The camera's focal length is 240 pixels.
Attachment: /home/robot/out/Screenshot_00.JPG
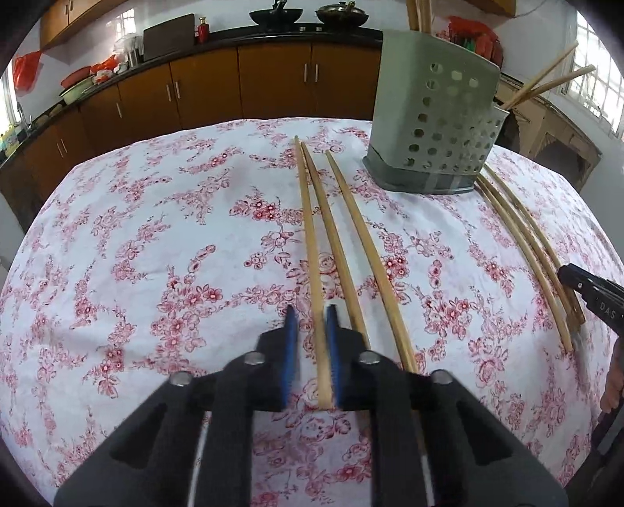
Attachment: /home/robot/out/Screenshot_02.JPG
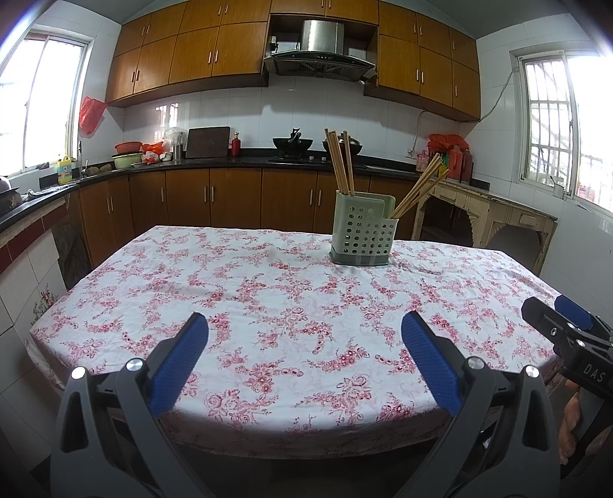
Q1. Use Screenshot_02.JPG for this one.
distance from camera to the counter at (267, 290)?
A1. 37.3 centimeters from the camera.

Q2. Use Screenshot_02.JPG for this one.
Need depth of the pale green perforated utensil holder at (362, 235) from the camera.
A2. 45.9 centimeters from the camera.

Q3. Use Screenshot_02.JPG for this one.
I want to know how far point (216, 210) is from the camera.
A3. 160.9 centimeters or so.

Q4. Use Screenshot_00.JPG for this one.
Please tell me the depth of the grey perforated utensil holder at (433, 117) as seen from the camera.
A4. Looks like 14.8 centimeters.

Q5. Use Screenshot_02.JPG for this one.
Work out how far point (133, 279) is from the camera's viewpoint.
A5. Estimated at 34.5 centimeters.

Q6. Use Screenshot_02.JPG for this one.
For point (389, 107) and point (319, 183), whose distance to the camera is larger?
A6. Point (389, 107), it's more distant.

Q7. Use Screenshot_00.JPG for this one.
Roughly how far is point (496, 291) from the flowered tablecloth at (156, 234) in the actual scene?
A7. Just about 27.1 centimeters.

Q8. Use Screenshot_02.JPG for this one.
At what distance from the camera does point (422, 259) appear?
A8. Its depth is about 54.4 centimeters.

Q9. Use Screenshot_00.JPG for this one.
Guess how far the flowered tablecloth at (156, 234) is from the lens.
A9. 16.4 centimeters from the camera.

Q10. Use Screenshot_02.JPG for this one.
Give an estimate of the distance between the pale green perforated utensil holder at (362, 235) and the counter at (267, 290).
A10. Just about 21.6 centimeters.

